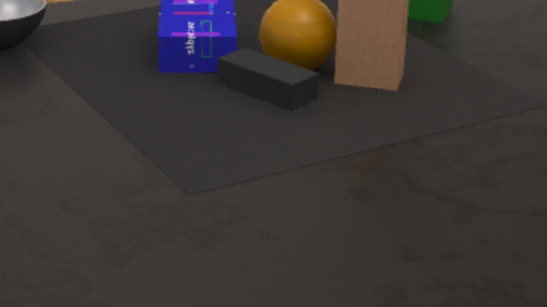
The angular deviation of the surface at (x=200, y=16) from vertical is 90 degrees.
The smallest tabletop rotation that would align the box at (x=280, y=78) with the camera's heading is 49 degrees.
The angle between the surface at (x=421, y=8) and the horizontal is 90 degrees.
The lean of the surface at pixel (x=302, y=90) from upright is 1 degree.
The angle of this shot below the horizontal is 26 degrees.
